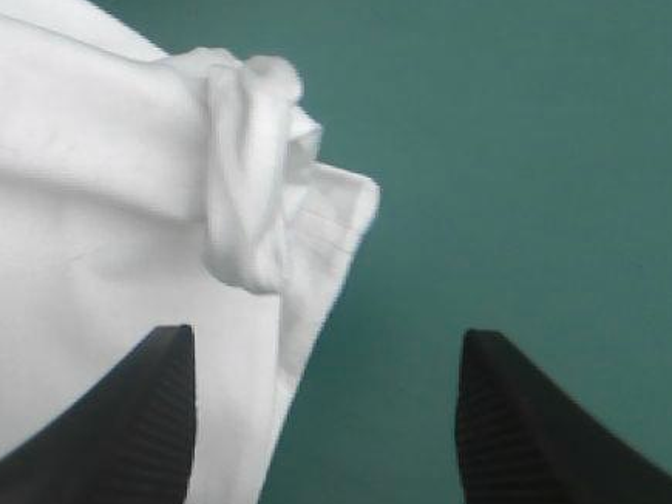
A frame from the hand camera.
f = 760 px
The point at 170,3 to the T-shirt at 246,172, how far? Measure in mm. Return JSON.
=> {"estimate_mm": 108}
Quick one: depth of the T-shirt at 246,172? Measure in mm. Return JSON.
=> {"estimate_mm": 163}
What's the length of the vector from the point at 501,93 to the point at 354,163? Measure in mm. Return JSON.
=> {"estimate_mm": 56}
